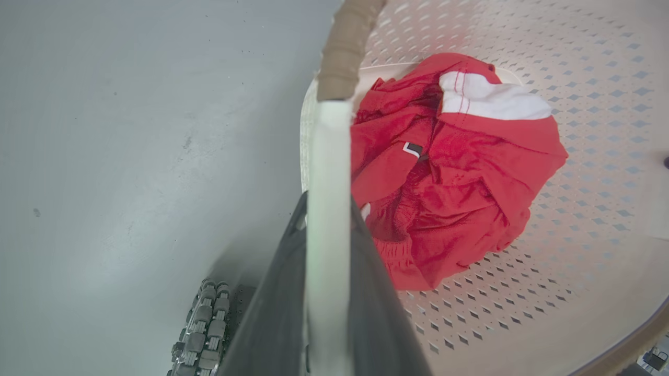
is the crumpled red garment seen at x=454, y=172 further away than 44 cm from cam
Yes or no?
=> no
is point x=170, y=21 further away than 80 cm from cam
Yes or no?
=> no
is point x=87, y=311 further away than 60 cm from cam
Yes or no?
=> no
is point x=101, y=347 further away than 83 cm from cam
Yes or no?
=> no
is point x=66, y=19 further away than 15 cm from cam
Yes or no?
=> yes
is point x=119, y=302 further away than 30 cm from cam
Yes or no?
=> yes
